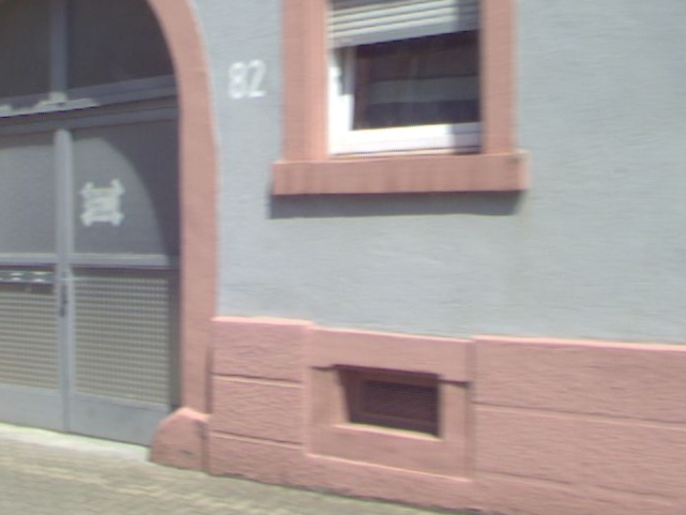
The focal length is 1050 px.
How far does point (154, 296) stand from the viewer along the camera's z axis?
6.86 m

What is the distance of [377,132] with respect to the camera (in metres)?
5.87

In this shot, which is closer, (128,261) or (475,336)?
(475,336)

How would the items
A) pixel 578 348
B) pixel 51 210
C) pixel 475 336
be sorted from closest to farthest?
pixel 578 348, pixel 475 336, pixel 51 210

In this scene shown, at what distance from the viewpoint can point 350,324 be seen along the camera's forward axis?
5.65 metres

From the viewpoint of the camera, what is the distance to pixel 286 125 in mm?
5845

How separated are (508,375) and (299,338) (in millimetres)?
1206

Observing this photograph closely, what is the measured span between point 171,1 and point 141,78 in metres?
0.70

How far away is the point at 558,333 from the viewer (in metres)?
5.03

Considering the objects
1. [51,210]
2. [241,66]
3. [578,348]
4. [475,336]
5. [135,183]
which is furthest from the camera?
[51,210]

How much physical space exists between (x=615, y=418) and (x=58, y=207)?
13.7ft

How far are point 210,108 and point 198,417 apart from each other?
1.77 metres

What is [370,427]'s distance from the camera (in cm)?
563

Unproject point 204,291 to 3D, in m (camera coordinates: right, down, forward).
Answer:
(-0.84, 0.19, 6.21)

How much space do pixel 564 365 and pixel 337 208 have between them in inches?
57.5

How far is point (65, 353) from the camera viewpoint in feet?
23.9

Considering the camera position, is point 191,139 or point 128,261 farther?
point 128,261

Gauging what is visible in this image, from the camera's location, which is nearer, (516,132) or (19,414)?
(516,132)

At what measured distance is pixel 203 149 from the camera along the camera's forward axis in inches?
244

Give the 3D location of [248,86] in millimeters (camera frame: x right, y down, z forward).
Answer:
(-551, -941, 5986)

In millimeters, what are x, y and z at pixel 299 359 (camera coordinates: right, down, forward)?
(-248, 531, 5723)

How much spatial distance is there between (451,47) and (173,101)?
1860 mm

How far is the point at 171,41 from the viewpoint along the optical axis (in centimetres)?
627
